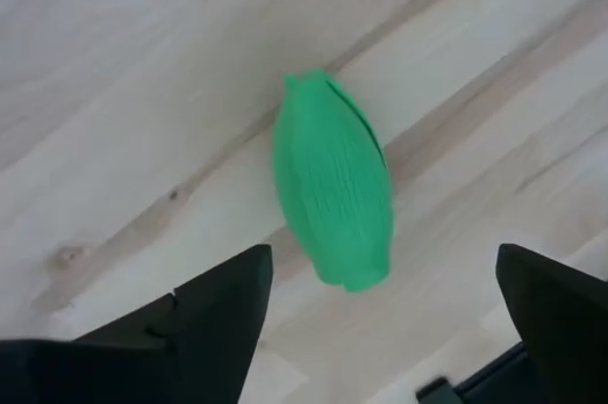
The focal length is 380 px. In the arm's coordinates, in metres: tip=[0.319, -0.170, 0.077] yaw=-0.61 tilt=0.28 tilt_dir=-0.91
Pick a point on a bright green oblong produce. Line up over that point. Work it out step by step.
Bright green oblong produce: pixel (334, 185)
Going straight down, the gripper lands at: (354, 208)
Error right in the image ~ -0.007 m
Error up in the image ~ 0.010 m
Image right, in the arm's axes = (cos(yaw), sin(yaw)) = (cos(-0.61), sin(-0.61)) = (0.820, -0.573)
Image up, in the arm's axes = (-sin(yaw), cos(yaw)) = (0.573, 0.820)
Move = error right * image right + error up * image up = -0.007 * (0.820, -0.573) + 0.010 * (0.573, 0.820) = (0.000, 0.012) m
Target = tip + move = (0.319, -0.170) + (0.000, 0.012) = (0.319, -0.158) m
Distance to move = sqrt(0.000**2 + 0.012**2) = 0.012 m
Already lined up (within 0.02 m)? 0.012 < 0.02, so yes
